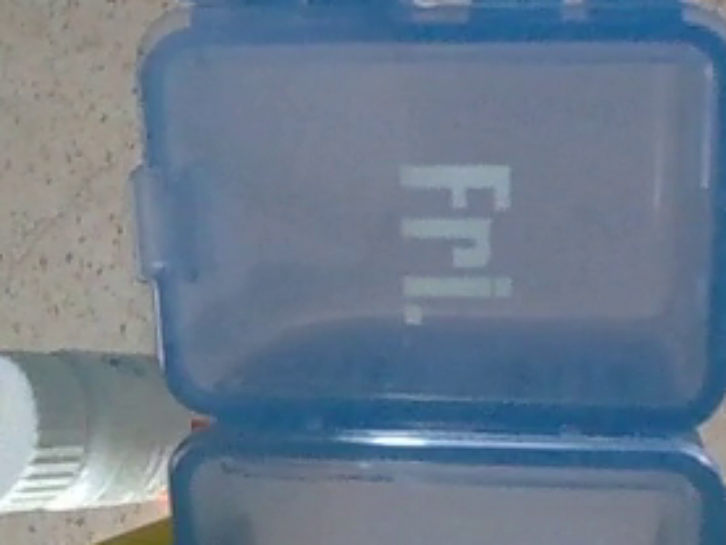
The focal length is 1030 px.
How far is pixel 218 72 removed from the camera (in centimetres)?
6.5

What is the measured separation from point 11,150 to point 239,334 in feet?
1.237

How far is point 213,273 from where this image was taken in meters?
0.069

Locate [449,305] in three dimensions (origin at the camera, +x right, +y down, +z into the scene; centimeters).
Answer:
(0.6, 0.2, 6.6)

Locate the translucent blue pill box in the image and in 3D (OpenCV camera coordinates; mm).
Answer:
[441,218], at (5, -3, 65)

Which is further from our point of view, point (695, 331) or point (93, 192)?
point (93, 192)

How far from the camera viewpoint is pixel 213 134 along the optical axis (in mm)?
66

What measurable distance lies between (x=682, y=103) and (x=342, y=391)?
0.095 ft

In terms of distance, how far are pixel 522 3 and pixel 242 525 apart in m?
0.040

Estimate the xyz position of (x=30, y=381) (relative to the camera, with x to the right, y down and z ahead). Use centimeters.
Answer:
(-8.5, 2.7, 27.2)

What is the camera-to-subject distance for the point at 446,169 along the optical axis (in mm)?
63

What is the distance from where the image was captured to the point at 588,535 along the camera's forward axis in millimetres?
69

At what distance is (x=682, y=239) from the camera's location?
0.062 metres

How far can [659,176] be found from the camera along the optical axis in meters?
0.062

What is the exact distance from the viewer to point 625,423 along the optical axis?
0.067 meters
